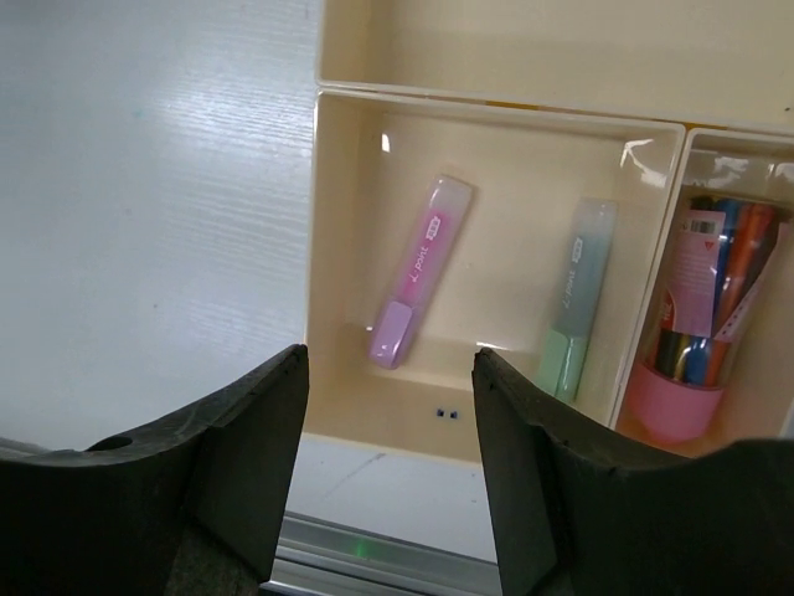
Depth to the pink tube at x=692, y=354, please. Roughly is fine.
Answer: 24 centimetres.
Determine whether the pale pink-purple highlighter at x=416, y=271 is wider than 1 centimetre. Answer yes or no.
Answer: Yes.
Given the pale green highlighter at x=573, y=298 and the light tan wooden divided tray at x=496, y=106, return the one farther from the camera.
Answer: The pale green highlighter.
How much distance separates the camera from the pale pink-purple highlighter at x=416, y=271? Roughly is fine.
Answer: 29 centimetres.
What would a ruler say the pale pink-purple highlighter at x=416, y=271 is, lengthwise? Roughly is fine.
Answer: 12 centimetres.
